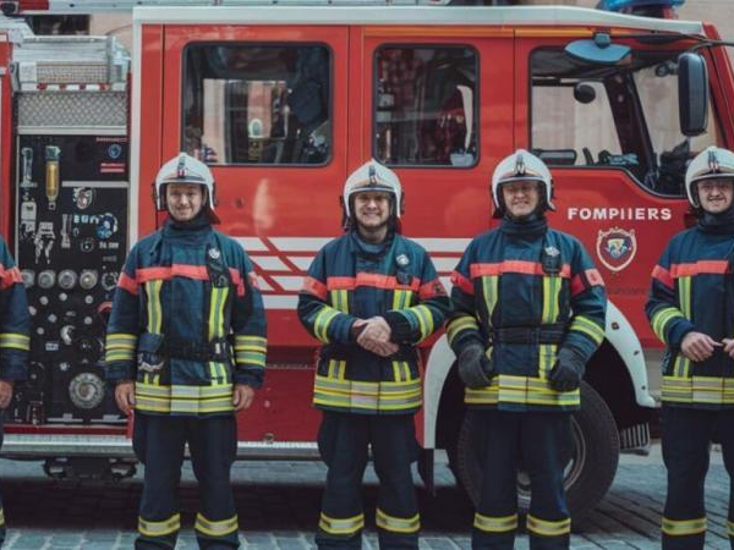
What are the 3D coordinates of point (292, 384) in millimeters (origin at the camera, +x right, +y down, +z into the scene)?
(-402, 594, 7604)

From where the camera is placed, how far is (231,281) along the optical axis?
631 cm

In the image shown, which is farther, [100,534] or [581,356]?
[100,534]

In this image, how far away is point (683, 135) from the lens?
24.4 ft

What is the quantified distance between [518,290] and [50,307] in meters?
2.85

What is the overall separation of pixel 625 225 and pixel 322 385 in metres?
2.14

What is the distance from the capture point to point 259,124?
24.9 ft

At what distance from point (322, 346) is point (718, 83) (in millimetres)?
2690

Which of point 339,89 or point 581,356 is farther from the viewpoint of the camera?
point 339,89

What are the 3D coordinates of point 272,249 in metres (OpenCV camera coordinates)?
(-0.51, -0.13, 7.51)

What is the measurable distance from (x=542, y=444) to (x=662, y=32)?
264 centimetres

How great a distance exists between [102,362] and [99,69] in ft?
5.35

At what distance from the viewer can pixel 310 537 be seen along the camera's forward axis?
771 cm

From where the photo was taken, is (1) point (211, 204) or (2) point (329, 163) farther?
(2) point (329, 163)

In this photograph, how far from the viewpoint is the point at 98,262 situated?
25.5 feet

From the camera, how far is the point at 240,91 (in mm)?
7600

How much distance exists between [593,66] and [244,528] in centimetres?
323

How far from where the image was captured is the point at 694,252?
6449mm

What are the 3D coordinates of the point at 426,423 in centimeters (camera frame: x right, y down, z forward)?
(32, 80, 753)

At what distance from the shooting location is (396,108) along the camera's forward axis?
7641 millimetres

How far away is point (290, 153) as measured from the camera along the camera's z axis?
24.9 ft
